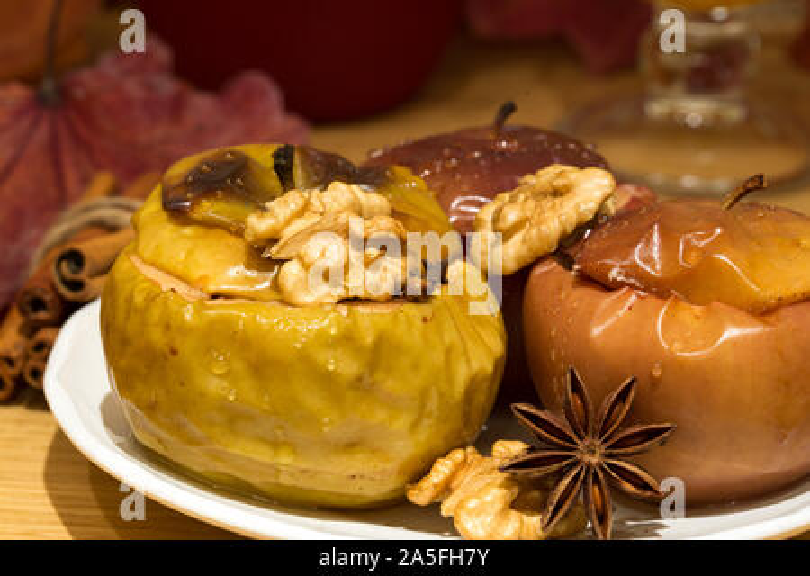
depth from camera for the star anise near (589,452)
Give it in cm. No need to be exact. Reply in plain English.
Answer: The star anise near (589,452) appears at a camera distance of 32 cm.
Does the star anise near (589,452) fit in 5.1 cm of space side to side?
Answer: Yes.
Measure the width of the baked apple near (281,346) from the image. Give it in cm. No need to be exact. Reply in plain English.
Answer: The estimated width of the baked apple near (281,346) is 7 cm.
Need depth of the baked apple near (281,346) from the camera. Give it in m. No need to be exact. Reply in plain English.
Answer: The estimated depth of the baked apple near (281,346) from the camera is 0.30 m.
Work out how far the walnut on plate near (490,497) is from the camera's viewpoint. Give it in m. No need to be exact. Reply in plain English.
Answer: The walnut on plate near (490,497) has a depth from the camera of 0.31 m.
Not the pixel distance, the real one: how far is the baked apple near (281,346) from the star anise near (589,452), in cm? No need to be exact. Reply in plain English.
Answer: The real-world distance between the baked apple near (281,346) and the star anise near (589,452) is approximately 6 cm.
